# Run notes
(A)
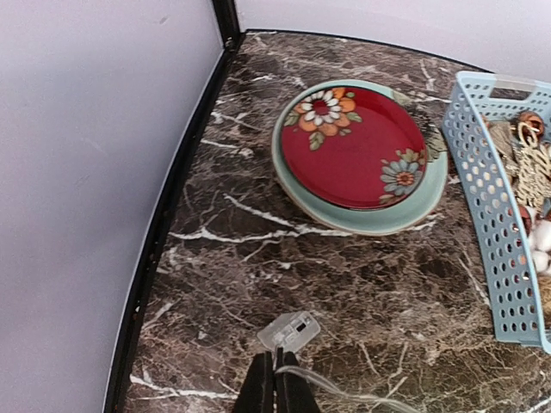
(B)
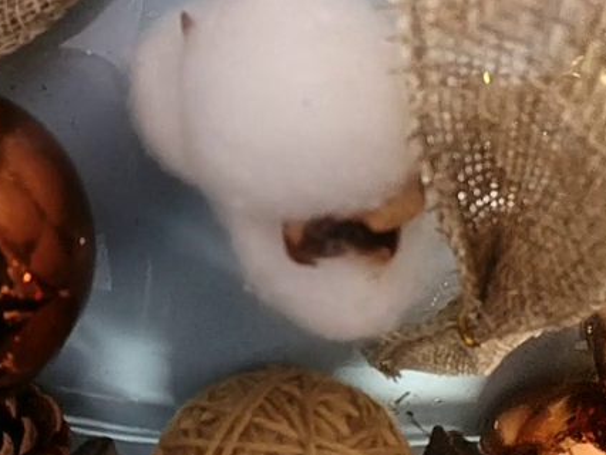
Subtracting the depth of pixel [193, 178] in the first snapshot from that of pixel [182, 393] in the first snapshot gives -8.8 centimetres.
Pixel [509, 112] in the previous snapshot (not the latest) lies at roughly 29.1 centimetres from the camera.
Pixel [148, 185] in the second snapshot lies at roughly 8.4 centimetres from the camera.
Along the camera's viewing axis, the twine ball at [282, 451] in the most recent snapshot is 7.8 centimetres out.
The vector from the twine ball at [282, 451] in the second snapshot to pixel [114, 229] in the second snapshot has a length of 5.1 centimetres.
